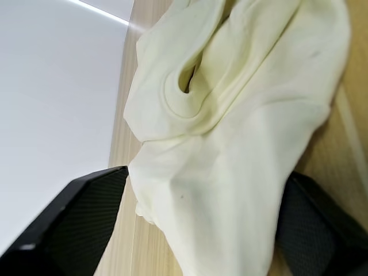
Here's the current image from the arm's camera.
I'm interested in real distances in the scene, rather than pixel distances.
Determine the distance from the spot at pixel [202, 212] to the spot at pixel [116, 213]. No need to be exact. approx. 42 millimetres
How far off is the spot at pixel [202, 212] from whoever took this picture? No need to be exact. approx. 84 millimetres
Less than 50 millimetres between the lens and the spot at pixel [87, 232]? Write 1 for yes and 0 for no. 0
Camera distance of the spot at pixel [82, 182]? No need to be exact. approx. 66 millimetres
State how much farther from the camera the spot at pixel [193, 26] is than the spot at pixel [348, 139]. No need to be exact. approx. 36 millimetres
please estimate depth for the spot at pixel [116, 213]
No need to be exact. approx. 85 millimetres
